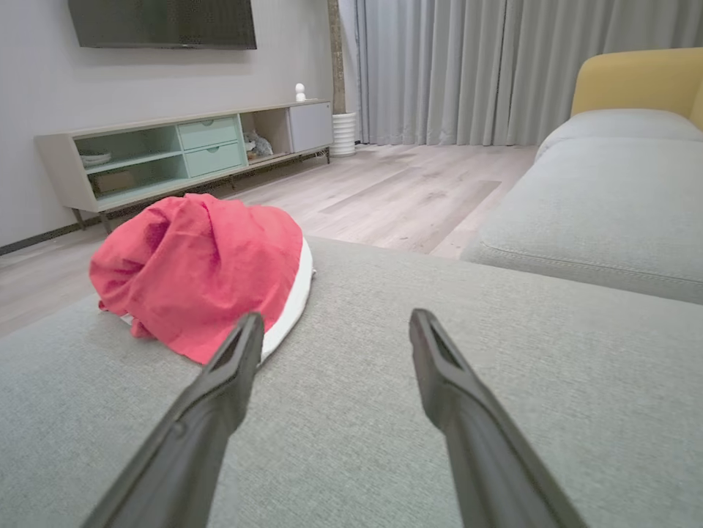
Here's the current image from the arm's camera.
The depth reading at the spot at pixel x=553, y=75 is 3.11 m.
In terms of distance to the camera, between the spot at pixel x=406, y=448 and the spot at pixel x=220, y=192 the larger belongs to the spot at pixel x=220, y=192.
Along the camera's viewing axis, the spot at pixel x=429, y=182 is 2.36 m out.
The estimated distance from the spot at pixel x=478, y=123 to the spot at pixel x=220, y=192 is 2.44 m.
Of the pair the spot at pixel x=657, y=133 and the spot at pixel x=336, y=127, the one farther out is the spot at pixel x=336, y=127.
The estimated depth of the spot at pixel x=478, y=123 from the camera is 3.52 m.
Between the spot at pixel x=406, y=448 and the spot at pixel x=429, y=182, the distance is 2.30 m.
